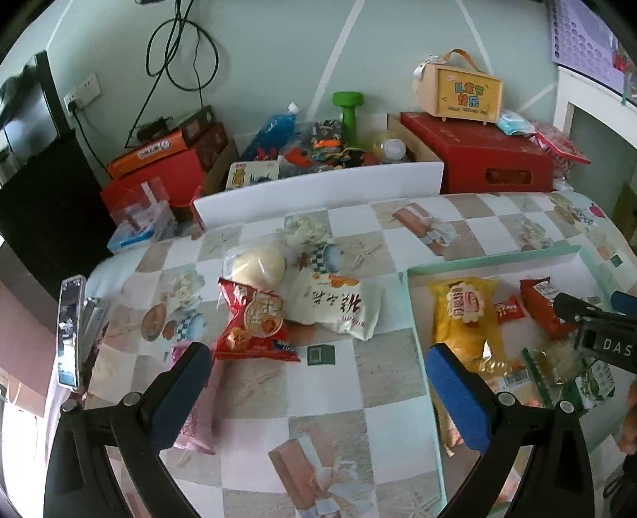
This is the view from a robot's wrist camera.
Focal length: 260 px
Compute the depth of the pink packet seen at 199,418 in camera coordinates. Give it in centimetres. About 15.9 centimetres.
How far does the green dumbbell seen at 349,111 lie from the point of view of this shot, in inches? About 20.7 inches.
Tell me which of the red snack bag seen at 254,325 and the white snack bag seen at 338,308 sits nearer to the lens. The red snack bag.
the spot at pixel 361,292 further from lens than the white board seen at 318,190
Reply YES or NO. NO.
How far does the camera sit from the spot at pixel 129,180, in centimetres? About 44.0 centimetres.
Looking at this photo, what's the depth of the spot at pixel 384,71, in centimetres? About 48.9 centimetres.
